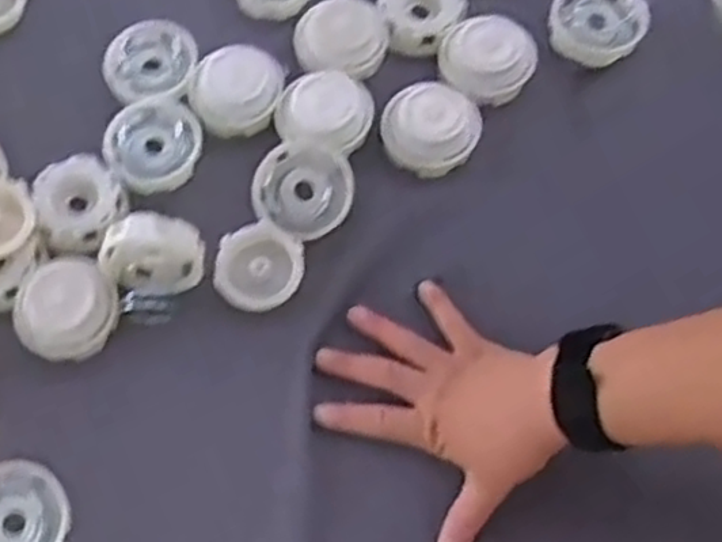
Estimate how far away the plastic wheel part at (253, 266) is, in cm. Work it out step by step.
Edges: (214, 266), (304, 266)
Actual size ≈ 5.5 cm
Size in the image = 304 − 214 = 90 px
Focal length ≈ 900 px
Depth = focal length × actual size / size in the image = 900 × 5.5 / 90 = 55.0 cm
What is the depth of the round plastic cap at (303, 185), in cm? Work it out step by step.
Edges: (250, 191), (355, 191)
Actual size ≈ 6.5 cm
Size in the image = 355 − 250 = 105 px
Depth = focal length × actual size / size in the image = 900 × 6.5 / 105 = 55.7 cm
